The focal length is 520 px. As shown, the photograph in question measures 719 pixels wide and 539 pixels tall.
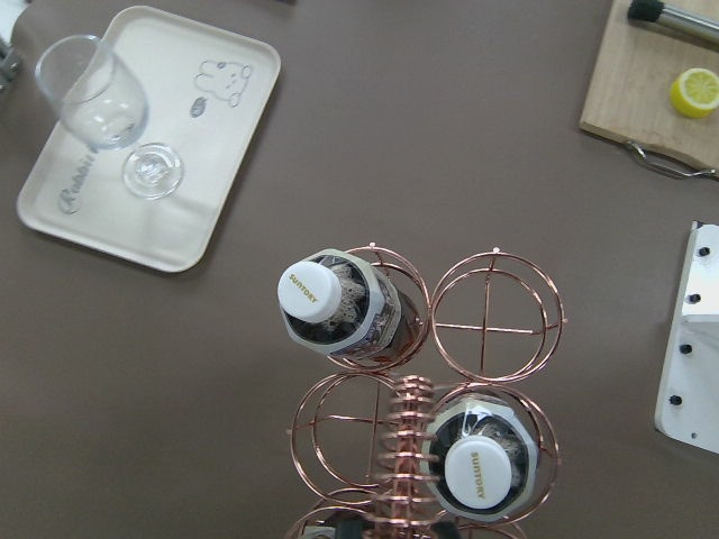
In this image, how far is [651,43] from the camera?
68.1 centimetres

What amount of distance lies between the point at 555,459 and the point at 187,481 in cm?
38.6

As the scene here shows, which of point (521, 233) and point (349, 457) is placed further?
point (521, 233)

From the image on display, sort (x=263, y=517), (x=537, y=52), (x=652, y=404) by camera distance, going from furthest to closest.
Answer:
(x=537, y=52), (x=652, y=404), (x=263, y=517)

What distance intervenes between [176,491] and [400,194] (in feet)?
1.331

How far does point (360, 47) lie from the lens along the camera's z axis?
669 mm

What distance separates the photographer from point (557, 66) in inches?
26.66

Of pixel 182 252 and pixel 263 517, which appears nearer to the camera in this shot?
pixel 263 517

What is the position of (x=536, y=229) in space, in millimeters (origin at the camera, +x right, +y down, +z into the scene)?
(210, -51, 624)

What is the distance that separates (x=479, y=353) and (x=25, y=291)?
0.507 m

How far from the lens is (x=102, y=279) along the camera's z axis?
581 millimetres

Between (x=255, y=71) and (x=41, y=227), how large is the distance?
1.019 ft

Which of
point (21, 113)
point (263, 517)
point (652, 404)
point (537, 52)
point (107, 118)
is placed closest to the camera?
point (107, 118)

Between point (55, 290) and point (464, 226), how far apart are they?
468mm

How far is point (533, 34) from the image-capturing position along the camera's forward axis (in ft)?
2.254

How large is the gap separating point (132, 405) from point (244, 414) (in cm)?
11.8

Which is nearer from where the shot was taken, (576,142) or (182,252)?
(182,252)

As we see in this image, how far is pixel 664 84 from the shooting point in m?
0.667

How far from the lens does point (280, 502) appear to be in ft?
1.766

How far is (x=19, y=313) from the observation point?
56.8cm

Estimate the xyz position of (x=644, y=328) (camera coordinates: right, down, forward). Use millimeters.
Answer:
(328, 64, 602)

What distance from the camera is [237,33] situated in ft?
2.178

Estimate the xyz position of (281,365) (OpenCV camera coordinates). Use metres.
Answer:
(-0.086, 0.102, 0.571)
